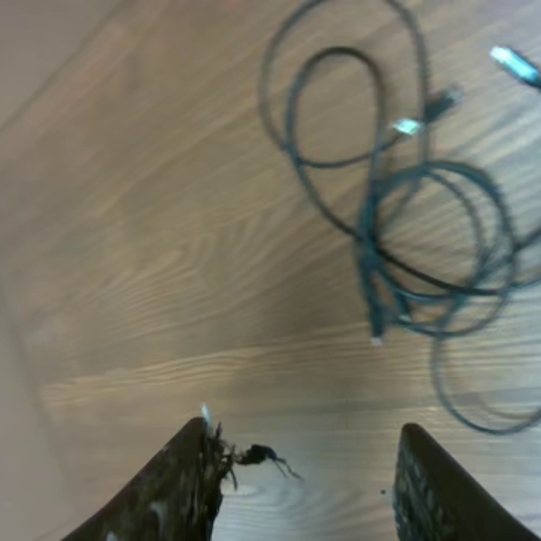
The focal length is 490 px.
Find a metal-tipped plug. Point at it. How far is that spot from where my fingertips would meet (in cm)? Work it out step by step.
Where the fingertips would meet: at (314, 447), depth ≈ 9.5 cm
Metal-tipped plug: at (516, 65), depth ≈ 31.3 cm
Ahead = object depth − fingertip depth = 31.3 − 9.5 = 21.8 cm
Right of the fingertips ≈ 12.9 cm
Down from the fingertips ≈ -16.5 cm
Total distance = √(ahead² + right² + down²) = √(21.8² + 12.9² + (-16.5)²) = 30.2 cm
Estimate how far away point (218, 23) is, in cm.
43.6
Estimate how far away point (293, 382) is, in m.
0.485
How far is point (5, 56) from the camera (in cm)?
52.9
